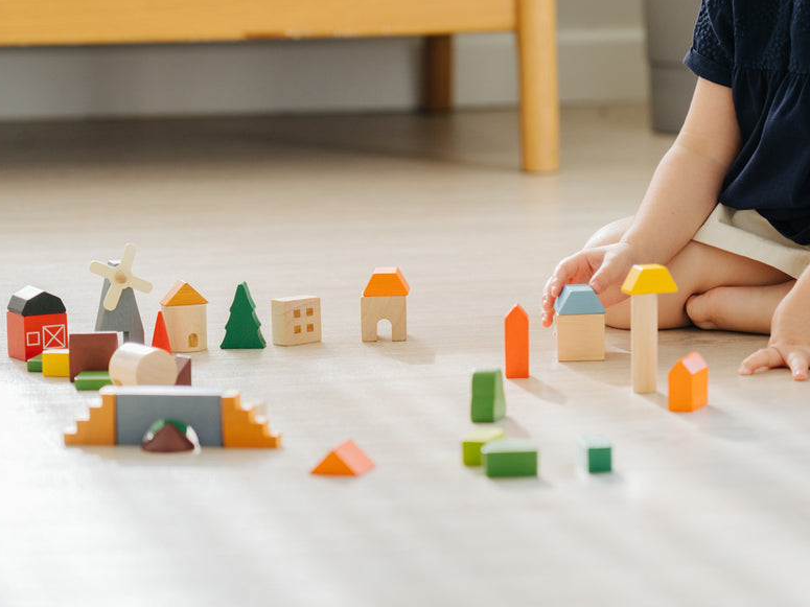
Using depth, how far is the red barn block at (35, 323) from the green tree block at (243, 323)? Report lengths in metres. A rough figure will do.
They're about 0.2 meters apart.
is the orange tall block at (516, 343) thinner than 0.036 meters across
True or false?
true
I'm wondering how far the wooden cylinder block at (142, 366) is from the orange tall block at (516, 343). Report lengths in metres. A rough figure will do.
It comes to 0.3 meters.
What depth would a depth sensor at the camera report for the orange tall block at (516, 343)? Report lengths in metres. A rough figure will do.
About 1.6 meters.
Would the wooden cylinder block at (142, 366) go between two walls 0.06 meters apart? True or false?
true
